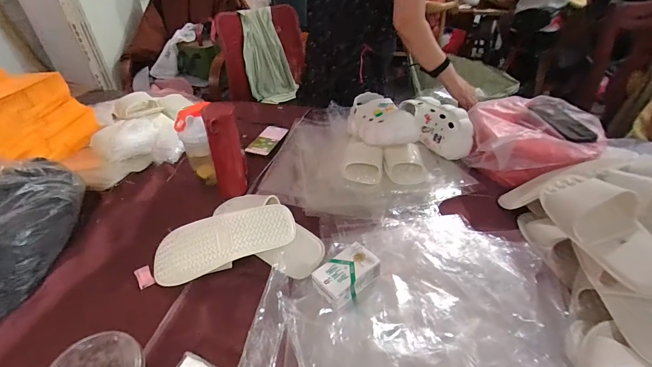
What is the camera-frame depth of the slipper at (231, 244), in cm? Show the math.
Opposite edges: (153, 267), (292, 214)
True size across the view ≈ 28.2 cm
Size in the image = √((292 - 153)² + (267 - 214)²) = 149 px
Focal length ≈ 330 px
Depth = focal length × true size / size in the image = 330 × 28.2 / 149 = 62.5 cm
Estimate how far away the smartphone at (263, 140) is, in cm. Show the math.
Opposite edges: (245, 151), (288, 129)
True size across the view ≈ 13.9 cm
Size in the image = √((288 - 245)² + (151 - 129)²) = 48 px
Depth = focal length × true size / size in the image = 330 × 13.9 / 48 = 95.6 cm
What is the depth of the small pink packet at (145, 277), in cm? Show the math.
Opposite edges: (140, 267), (148, 287)
True size across the view ≈ 3.8 cm
Size in the image = √((148 - 140)² + (287 - 267)²) = 22 px
Depth = focal length × true size / size in the image = 330 × 3.8 / 22 = 57.0 cm
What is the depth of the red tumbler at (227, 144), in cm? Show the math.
Opposite edges: (215, 102), (236, 197)
True size across the view ≈ 21.4 cm
Size in the image = √((236 - 215)² + (197 - 102)²) = 97 px
Depth = focal length × true size / size in the image = 330 × 21.4 / 97 = 72.8 cm
